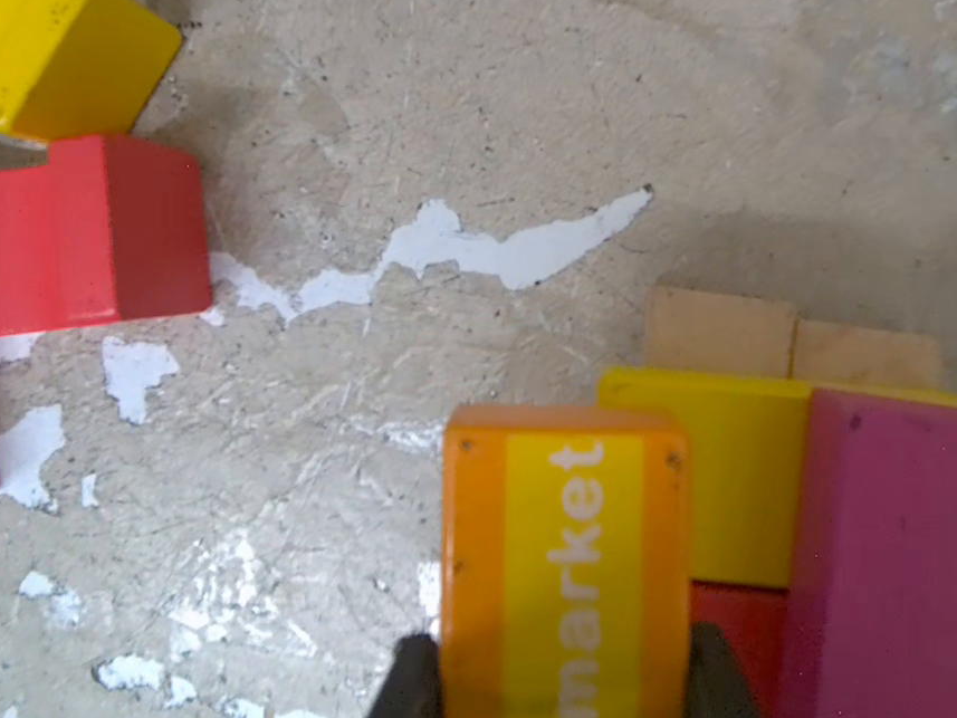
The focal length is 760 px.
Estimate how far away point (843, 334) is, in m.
0.129
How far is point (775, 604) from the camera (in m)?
0.113
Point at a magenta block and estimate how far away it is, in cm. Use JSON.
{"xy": [929, 489], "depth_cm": 9.8}
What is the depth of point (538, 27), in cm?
14.8
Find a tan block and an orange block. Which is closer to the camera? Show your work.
Tan block: at (706, 331), depth ≈ 13.0 cm
Orange block: at (564, 485), depth ≈ 8.4 cm
Depths: 8.4 < 13.0
Closer: orange block
